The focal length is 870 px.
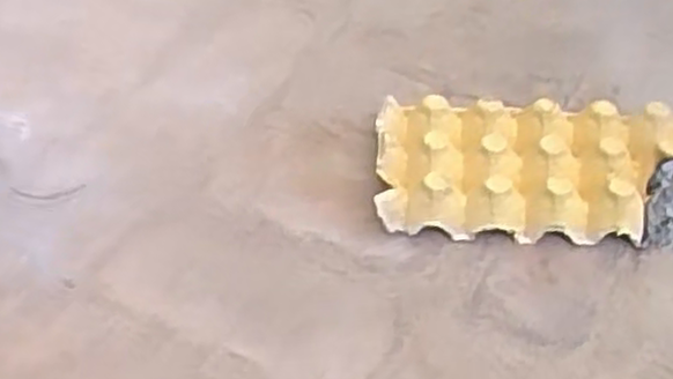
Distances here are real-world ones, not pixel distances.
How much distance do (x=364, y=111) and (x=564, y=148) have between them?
0.621 feet

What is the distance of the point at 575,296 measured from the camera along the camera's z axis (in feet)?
2.194

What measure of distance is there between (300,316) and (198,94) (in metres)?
0.283

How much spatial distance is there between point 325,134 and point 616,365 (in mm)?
327

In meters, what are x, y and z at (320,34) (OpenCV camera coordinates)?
(-0.016, -0.164, 0.918)

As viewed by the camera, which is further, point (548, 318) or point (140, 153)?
point (140, 153)

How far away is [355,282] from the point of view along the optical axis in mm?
686

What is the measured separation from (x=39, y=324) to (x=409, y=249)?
0.294 m

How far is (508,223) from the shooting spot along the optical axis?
2.280 ft

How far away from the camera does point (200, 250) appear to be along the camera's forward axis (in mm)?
715

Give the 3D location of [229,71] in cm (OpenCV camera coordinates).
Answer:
(-10.8, -12.0, 88.0)

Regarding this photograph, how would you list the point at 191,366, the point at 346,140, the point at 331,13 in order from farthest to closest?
1. the point at 331,13
2. the point at 346,140
3. the point at 191,366

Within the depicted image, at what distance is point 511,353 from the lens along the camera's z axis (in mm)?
639

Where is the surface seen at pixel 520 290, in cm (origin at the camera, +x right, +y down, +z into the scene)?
(14.3, 7.9, 67.5)

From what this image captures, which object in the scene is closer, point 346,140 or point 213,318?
point 213,318

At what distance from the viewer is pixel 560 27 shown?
0.899m

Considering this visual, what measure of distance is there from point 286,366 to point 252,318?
0.051 metres

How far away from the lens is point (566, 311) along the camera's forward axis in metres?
0.660

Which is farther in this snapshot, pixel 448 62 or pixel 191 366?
pixel 448 62

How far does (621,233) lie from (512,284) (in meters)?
0.097

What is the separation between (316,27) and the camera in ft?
3.028

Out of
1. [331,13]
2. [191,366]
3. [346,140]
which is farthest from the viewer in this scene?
[331,13]

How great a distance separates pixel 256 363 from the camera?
641 mm
